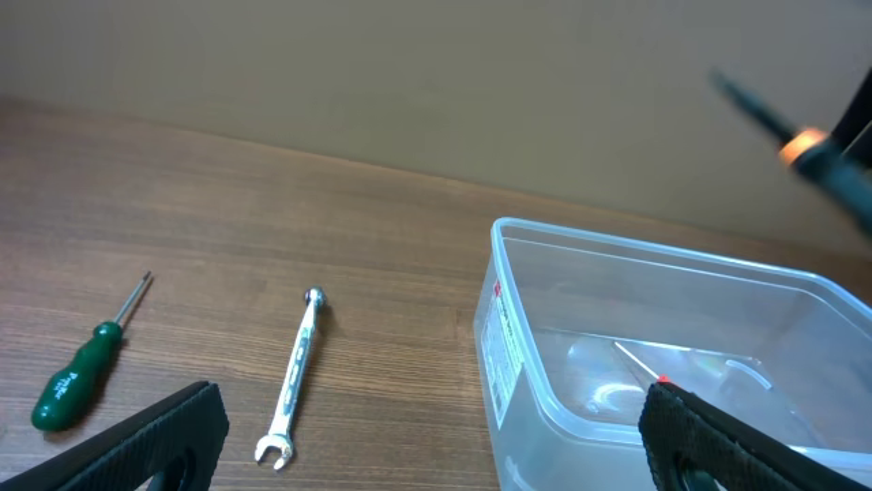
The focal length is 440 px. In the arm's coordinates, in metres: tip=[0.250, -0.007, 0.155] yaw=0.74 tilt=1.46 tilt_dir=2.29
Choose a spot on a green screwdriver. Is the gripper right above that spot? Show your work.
Green screwdriver: pixel (64, 400)
Going straight down, the gripper lands: below the image
Offset right in the image ~ -0.168 m
Offset up in the image ~ 0.090 m
Image right, in the arm's axes = (cos(yaw), sin(yaw)) = (cos(0.74), sin(0.74)) = (0.738, 0.674)
Image up, in the arm's axes = (-sin(yaw), cos(yaw)) = (-0.674, 0.738)
Move = offset right * image right + offset up * image up = -0.168 * (0.738, 0.674) + 0.090 * (-0.674, 0.738) = (-0.185, -0.047) m
New position = tip + move = (0.250, -0.007) + (-0.185, -0.047) = (0.065, -0.054) m
Length of the move = sqrt((-0.185)**2 + (-0.047)**2) = 0.191 m
Lined up (within 0.02 m)? 0.191 >= 0.02, so no
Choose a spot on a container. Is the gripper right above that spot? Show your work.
Container: pixel (750, 329)
Going straight down, the gripper lands: below the image
Offset right in the image ~ 0.320 m
Offset up in the image ~ 0.236 m
Image right, in the arm's axes = (cos(yaw), sin(yaw)) = (cos(0.74), sin(0.74)) = (0.738, 0.674)
Image up, in the arm's axes = (-sin(yaw), cos(yaw)) = (-0.674, 0.738)
Move = offset right * image right + offset up * image up = 0.320 * (0.738, 0.674) + 0.236 * (-0.674, 0.738) = (0.077, 0.390) m
New position = tip + move = (0.250, -0.007) + (0.077, 0.390) = (0.327, 0.383) m
Length of the move = sqrt(0.077**2 + 0.390**2) = 0.398 m
Lined up (within 0.02 m)? 0.398 >= 0.02, so no
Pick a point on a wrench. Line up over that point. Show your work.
Wrench: pixel (277, 441)
Going straight down, the gripper lands: below the image
Offset right in the image ~ -0.055 m
Offset up in the image ~ 0.087 m
Image right, in the arm's axes = (cos(yaw), sin(yaw)) = (cos(0.74), sin(0.74)) = (0.738, 0.674)
Image up, in the arm's axes = (-sin(yaw), cos(yaw)) = (-0.674, 0.738)
Move = offset right * image right + offset up * image up = -0.055 * (0.738, 0.674) + 0.087 * (-0.674, 0.738) = (-0.099, 0.027) m
New position = tip + move = (0.250, -0.007) + (-0.099, 0.027) = (0.151, 0.020) m
Length of the move = sqrt((-0.099)**2 + 0.027**2) = 0.103 m
Lined up already (within 0.02 m)? 0.103 >= 0.02, so no
